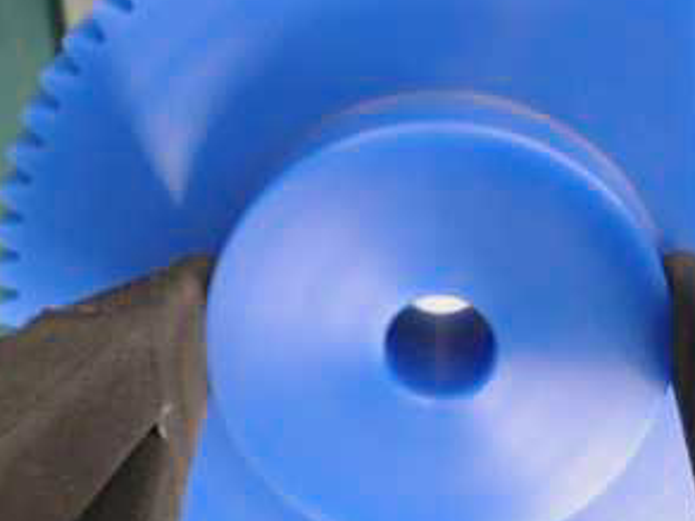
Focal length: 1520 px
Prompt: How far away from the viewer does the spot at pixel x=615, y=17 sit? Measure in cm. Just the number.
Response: 14.8

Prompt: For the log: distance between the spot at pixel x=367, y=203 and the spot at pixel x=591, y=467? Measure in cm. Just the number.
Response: 3.6

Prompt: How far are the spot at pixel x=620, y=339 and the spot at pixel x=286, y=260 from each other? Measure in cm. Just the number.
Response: 3.3

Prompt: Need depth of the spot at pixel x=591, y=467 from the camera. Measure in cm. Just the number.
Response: 15.0

